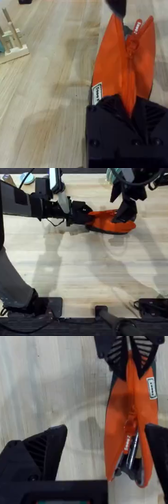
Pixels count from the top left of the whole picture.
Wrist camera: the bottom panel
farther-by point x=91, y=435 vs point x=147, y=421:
109 millimetres.
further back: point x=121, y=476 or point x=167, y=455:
Point x=121, y=476.
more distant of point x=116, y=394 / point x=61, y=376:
Point x=61, y=376.
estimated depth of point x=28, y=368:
367 millimetres.
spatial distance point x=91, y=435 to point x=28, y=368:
190 millimetres.
